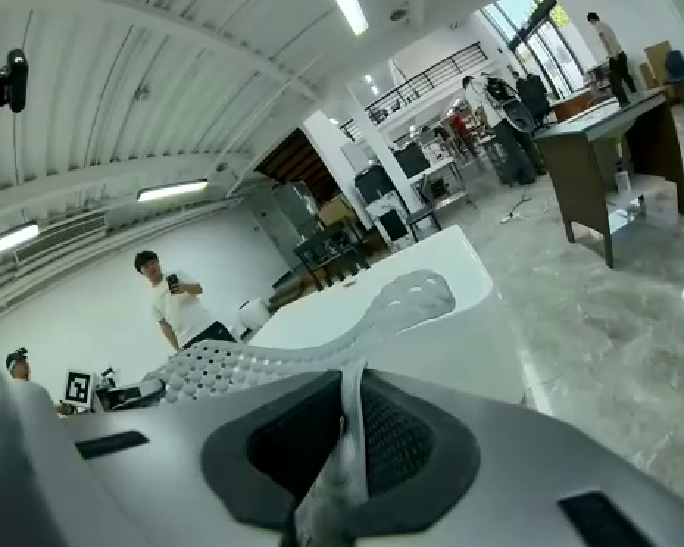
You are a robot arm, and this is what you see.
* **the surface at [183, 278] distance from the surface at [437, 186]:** 3.6 m
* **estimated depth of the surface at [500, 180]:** 2.8 m
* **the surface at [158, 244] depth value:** 3.2 m
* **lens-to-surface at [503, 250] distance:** 1.6 m
